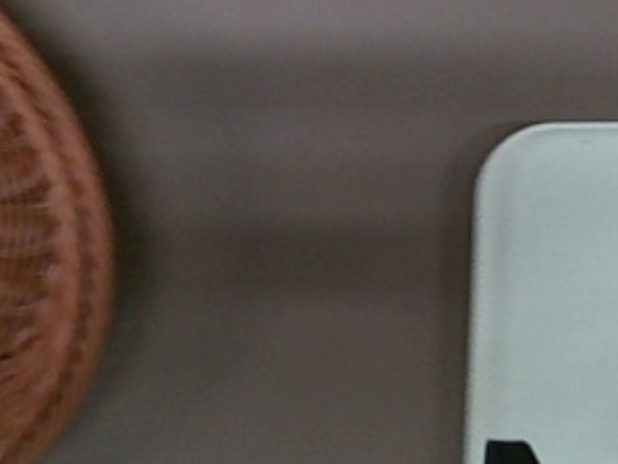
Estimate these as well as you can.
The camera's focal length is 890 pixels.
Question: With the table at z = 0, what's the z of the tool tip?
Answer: Around 27 centimetres.

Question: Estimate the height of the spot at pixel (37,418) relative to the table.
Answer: Around 6 centimetres.

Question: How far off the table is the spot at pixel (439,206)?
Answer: Around 0 centimetres.

